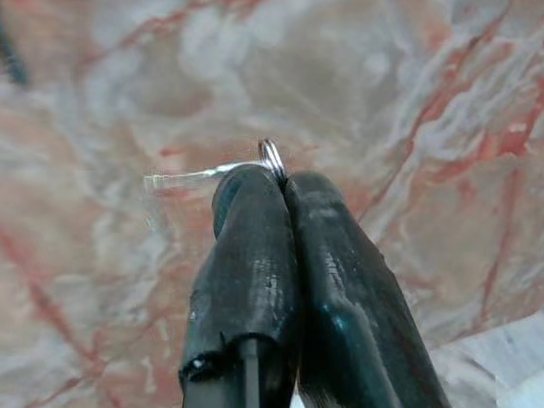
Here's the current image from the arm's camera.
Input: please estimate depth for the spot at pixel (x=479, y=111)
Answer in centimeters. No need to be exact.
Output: Approx. 42 cm
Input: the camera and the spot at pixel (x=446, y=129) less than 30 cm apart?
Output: Nope
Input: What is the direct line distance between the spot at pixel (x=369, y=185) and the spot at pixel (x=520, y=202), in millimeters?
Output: Approx. 250 mm
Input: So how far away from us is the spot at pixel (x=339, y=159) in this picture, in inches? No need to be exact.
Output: Approx. 16 in
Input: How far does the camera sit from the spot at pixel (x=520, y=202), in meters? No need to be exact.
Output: Approx. 0.52 m
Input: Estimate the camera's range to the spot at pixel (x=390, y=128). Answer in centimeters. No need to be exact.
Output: Approx. 40 cm
